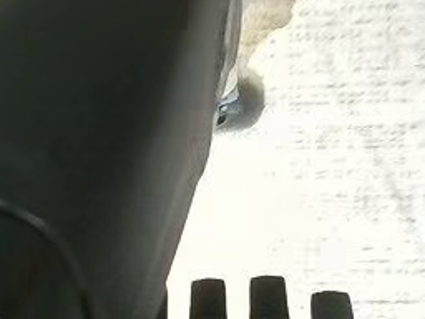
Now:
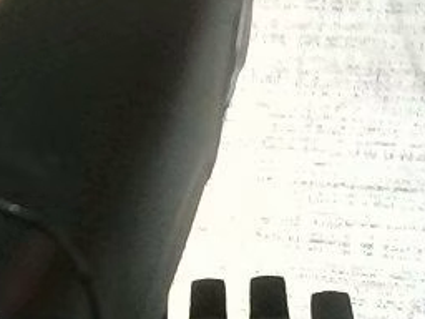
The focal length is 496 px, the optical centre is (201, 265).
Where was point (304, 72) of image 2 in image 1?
[296, 203]
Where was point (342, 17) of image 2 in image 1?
[325, 155]
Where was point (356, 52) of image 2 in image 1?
[341, 183]
